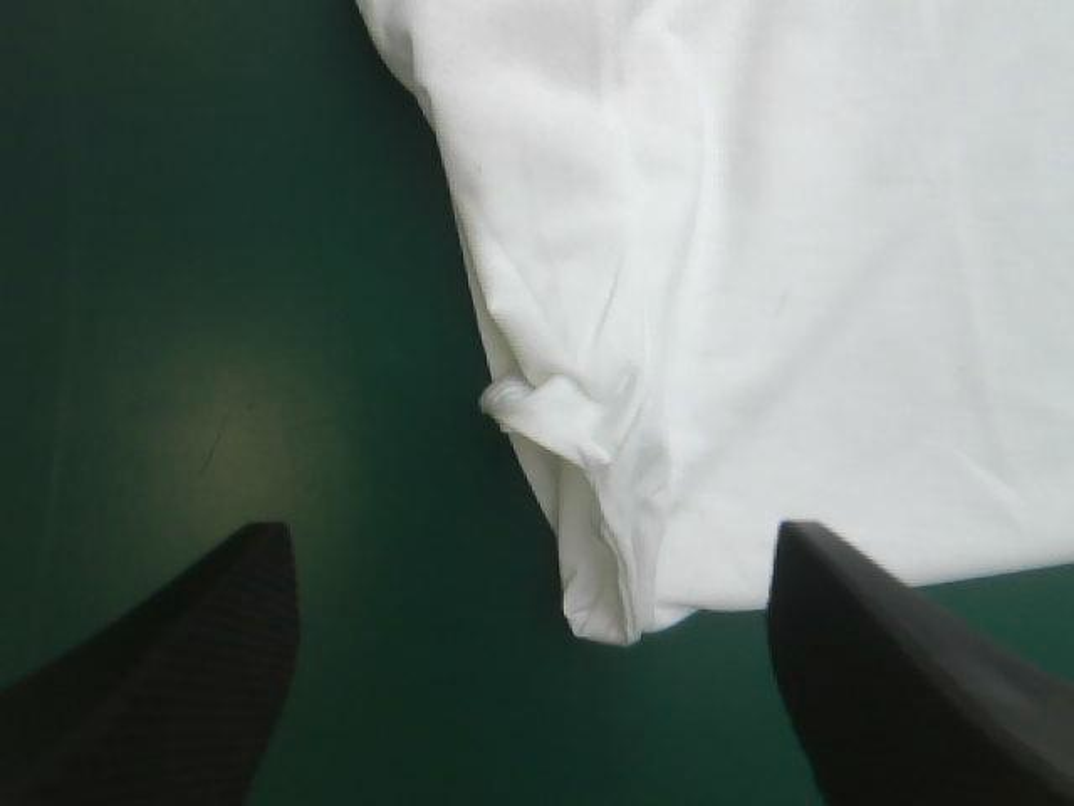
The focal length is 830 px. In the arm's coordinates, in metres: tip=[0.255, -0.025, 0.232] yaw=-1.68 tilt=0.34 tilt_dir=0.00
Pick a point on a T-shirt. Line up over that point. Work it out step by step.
T-shirt: at (755, 286)
Spot straight below the gripper: (552, 448)
Gap right in the image ≈ 0.066 m
Gap up in the image ≈ 0.049 m
Image right, in the arm's axes = (cos(yaw), sin(yaw)) = (cos(-1.68), sin(-1.68)) = (-0.109, -0.994)
Image up, in the arm's axes = (-sin(yaw), cos(yaw)) = (0.994, -0.109)
Move = gap right × image right + gap up × image up = 0.066 × (-0.109, -0.994) + 0.049 × (0.994, -0.109) = (0.042, -0.071) m
Target = tip + move = (0.255, -0.025) + (0.042, -0.071) = (0.297, -0.096) m
Length of the move = √(0.042² + (-0.071)²) = 0.082 m
Lined up already (within 0.02 m)? 0.082 ≥ 0.02, so no
